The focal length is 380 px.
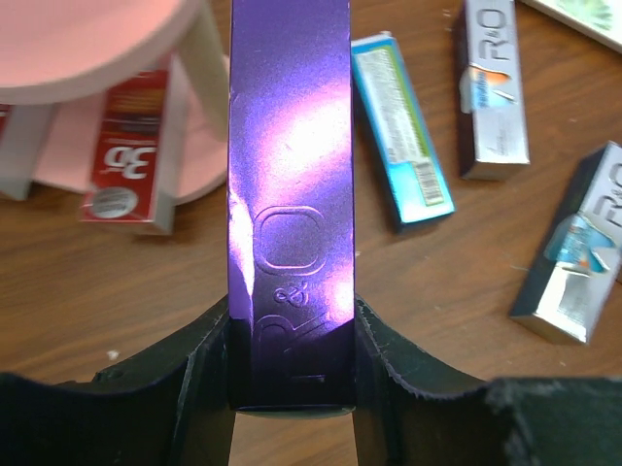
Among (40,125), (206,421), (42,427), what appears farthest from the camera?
(40,125)

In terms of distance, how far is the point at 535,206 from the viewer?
1.222 ft

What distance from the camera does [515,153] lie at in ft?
1.12

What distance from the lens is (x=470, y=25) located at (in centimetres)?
37.6

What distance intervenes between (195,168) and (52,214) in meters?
0.15

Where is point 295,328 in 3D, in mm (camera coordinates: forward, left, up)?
(110, 6, -27)

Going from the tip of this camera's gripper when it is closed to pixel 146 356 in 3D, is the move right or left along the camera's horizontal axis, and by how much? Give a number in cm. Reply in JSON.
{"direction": "left", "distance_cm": 3.0}

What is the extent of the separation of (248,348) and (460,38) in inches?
16.10

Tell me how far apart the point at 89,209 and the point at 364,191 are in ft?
0.78

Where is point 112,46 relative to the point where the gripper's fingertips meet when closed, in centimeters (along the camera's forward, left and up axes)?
(3.1, 9.0, 11.6)

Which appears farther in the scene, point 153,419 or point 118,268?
point 118,268

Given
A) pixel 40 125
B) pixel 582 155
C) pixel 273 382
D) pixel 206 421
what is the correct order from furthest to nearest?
1. pixel 582 155
2. pixel 40 125
3. pixel 273 382
4. pixel 206 421

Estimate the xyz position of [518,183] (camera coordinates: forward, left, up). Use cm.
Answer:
(37.8, -20.2, 5.3)

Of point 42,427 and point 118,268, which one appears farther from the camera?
point 118,268

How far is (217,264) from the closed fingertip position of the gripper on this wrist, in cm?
21.8

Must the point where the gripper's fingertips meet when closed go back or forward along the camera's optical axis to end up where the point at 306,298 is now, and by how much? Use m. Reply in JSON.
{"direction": "back", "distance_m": 0.037}

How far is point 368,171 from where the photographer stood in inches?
14.81

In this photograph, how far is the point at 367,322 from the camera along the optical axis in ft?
0.35

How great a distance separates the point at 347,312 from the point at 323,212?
0.102 ft

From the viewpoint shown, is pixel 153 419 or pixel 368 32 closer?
pixel 153 419

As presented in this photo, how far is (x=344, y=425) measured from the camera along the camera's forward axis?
31.9 centimetres

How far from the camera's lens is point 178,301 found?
0.34 metres

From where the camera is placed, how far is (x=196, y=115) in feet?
1.16

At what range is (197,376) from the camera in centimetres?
7.7

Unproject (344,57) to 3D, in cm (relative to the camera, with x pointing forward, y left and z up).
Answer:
(12.1, -0.9, 5.7)

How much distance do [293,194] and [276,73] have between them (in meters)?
0.04

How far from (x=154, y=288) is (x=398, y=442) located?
330 mm
